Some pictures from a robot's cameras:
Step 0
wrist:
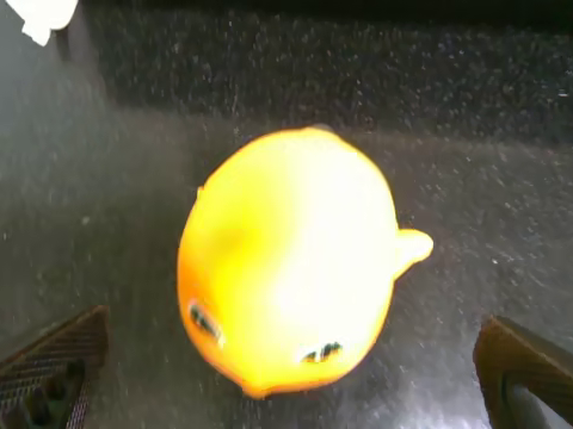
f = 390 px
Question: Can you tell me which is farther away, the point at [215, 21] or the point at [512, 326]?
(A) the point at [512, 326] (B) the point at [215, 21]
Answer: B

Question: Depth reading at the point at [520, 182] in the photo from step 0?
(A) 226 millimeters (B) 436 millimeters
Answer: A

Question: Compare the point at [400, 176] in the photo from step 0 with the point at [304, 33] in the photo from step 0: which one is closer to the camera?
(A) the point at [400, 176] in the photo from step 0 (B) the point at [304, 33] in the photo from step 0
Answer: A

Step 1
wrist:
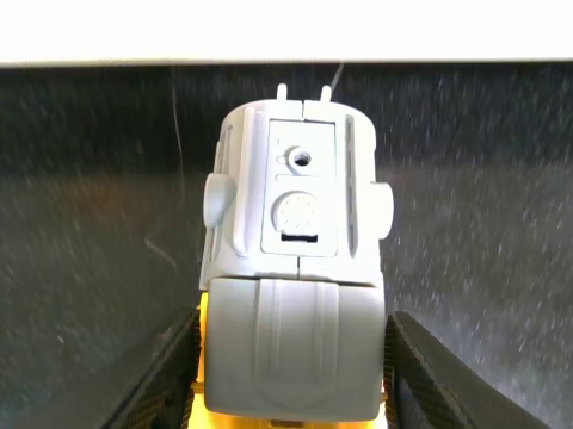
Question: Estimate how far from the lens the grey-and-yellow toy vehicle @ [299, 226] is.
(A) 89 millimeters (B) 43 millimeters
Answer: A

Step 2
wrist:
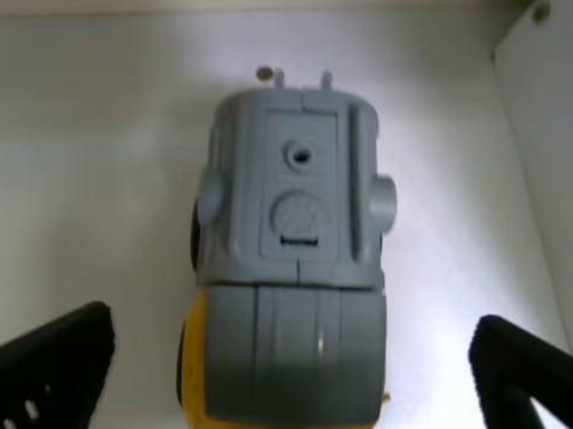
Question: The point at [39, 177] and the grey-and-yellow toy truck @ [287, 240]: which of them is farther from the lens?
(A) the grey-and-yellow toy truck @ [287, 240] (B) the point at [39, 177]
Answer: B

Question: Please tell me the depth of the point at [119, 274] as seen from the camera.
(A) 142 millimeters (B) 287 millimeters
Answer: A

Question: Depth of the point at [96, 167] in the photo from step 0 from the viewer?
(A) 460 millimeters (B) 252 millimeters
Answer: B

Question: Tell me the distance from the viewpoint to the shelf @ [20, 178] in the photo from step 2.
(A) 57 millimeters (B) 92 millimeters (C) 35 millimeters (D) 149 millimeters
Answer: D

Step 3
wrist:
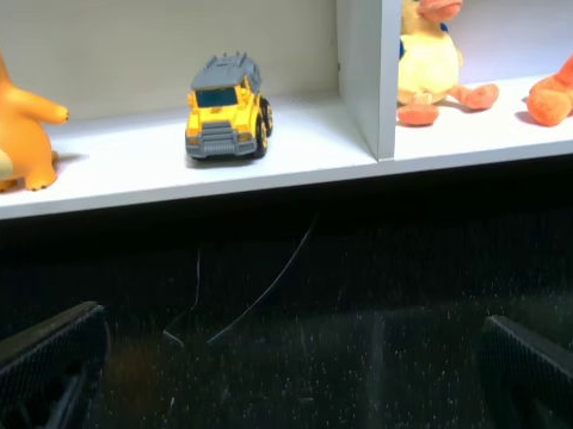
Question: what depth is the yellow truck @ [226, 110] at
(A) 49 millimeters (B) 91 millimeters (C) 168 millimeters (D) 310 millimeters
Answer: D

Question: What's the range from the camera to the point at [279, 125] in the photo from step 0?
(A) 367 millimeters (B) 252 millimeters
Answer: B

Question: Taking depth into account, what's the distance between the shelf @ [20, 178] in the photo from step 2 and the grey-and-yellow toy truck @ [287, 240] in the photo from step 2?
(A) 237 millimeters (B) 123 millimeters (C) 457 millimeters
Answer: B

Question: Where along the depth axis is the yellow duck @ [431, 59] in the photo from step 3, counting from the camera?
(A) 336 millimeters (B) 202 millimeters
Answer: A

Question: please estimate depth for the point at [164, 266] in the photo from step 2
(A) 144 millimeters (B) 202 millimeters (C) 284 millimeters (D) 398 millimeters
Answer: A

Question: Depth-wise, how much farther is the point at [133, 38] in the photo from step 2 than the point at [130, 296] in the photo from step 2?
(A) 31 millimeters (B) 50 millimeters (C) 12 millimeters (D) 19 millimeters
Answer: A

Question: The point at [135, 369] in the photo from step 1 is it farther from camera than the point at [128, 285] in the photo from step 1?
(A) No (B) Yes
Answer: A

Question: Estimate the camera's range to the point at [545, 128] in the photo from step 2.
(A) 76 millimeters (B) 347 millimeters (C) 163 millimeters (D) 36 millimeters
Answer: C

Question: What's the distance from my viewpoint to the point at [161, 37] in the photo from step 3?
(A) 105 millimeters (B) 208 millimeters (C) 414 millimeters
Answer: C

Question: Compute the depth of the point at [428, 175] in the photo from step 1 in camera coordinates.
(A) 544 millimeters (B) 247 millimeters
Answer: B

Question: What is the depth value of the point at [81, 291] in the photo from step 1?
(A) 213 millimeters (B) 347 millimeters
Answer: A

